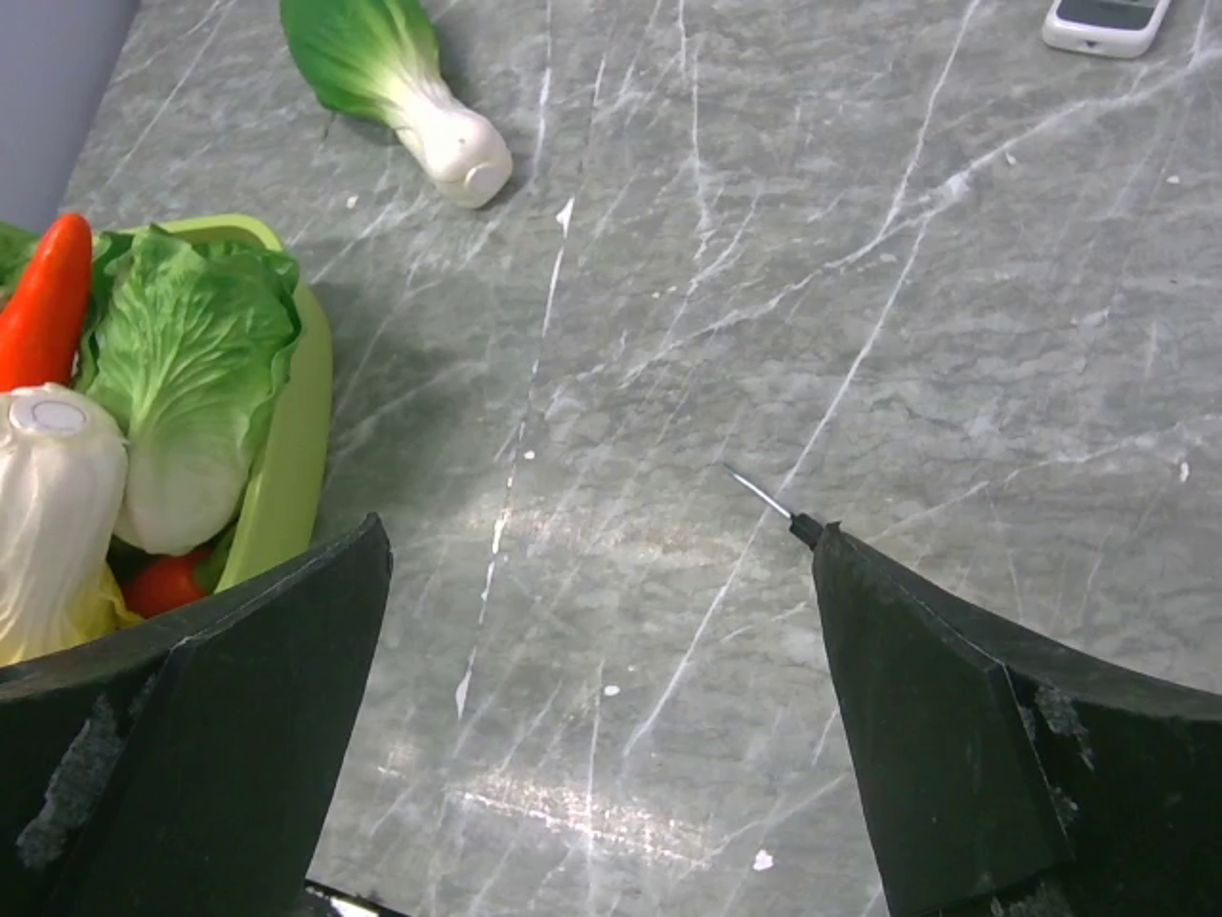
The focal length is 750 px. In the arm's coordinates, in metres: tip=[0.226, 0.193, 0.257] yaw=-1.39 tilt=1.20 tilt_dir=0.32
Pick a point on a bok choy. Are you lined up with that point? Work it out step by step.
Bok choy: at (398, 92)
Going straight down, the gripper lands at: (786, 634)
Offset right in the picture ~ -0.223 m
Offset up in the picture ~ 0.345 m
Picture right, in the arm's axes = (cos(yaw), sin(yaw)) = (cos(-1.39), sin(-1.39)) = (0.180, -0.984)
Picture up, in the arm's axes = (-sin(yaw), cos(yaw)) = (0.984, 0.180)
Move = offset right * picture right + offset up * picture up = -0.223 * (0.180, -0.984) + 0.345 * (0.984, 0.180) = (0.299, 0.282) m
New position = tip + move = (0.226, 0.193) + (0.299, 0.282) = (0.525, 0.475) m
Distance to move = sqrt(0.299**2 + 0.282**2) = 0.411 m
Lined up (within 0.02 m)? 0.411 >= 0.02, so no
